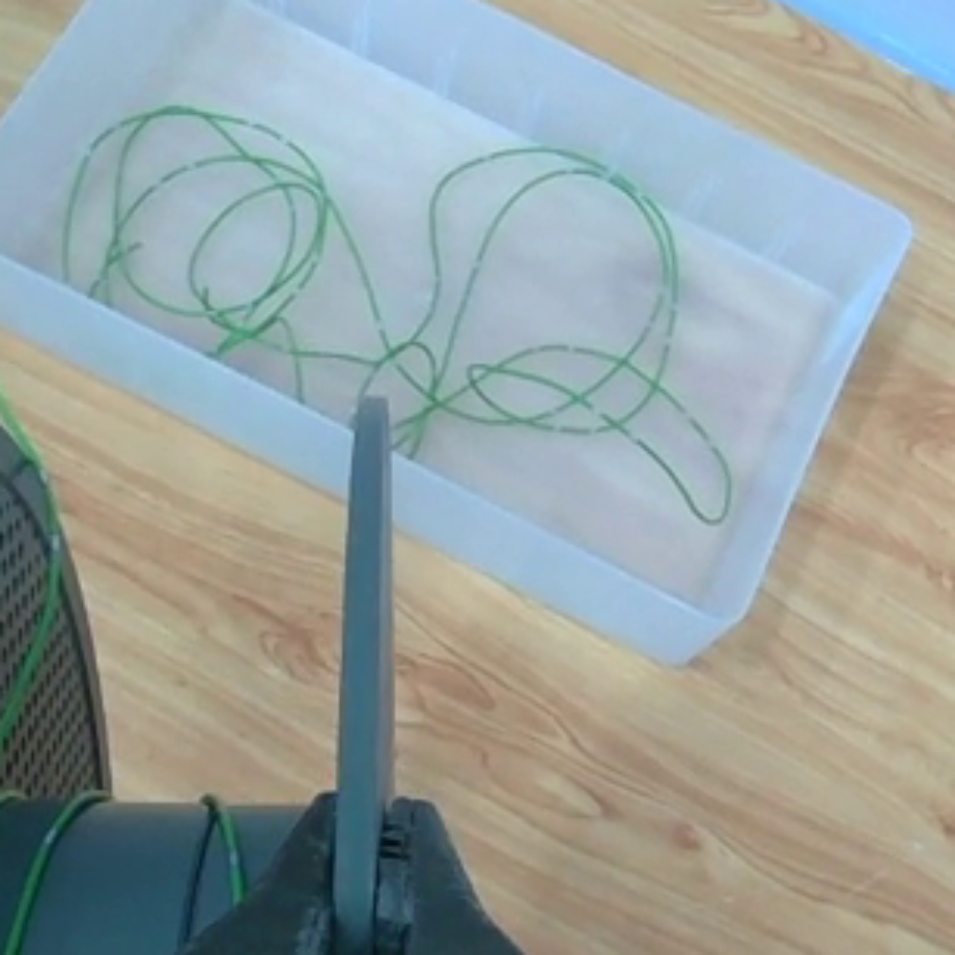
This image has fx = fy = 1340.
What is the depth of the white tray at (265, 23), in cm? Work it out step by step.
Real span: about 18.3 cm
Opposite edges: (308, 477), (532, 29)
Span in the image = sqrt((532 - 308)^2 + (477 - 29)^2) = 501 px
Depth = focal length * real span / span in the image = 1340 * 18.3 / 501 = 48.9 cm
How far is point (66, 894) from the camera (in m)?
0.173
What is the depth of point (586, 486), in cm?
48.6
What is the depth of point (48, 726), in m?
0.219
